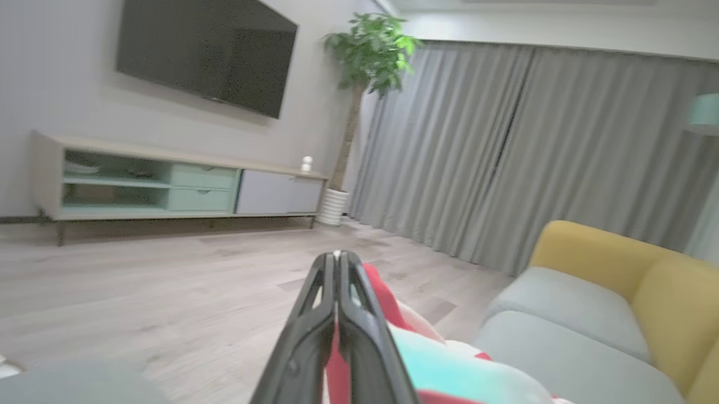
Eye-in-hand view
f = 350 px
(1) how far away is the surface at (x=429, y=6) from the camera in this shot
Solution: 3.68 metres.
(2) Checking: how far is the surface at (x=260, y=273) from my camera right now?
Solution: 1.86 metres.
(3) Compute the depth of the surface at (x=51, y=10) in camera coordinates.
Solution: 1.55 metres.
(4) Taking depth into account, what's the distance between the surface at (x=430, y=280) and the surface at (x=429, y=6)?
Solution: 2.77 metres.
(5) Let me know the depth of the surface at (x=684, y=205).
Solution: 2.73 metres.
(6) Let me know the depth of the surface at (x=430, y=280).
Solution: 2.54 metres.
